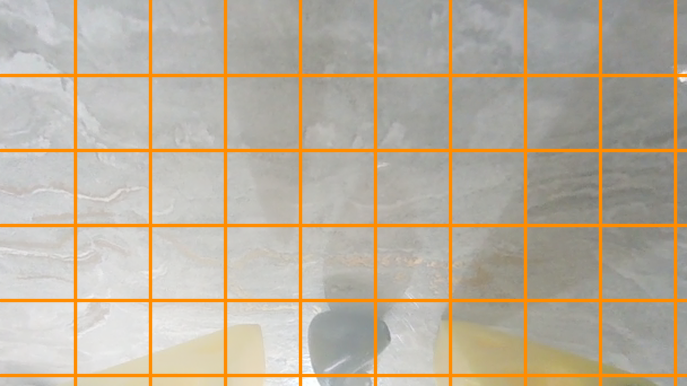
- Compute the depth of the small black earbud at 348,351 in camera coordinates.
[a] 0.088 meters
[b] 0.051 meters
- a
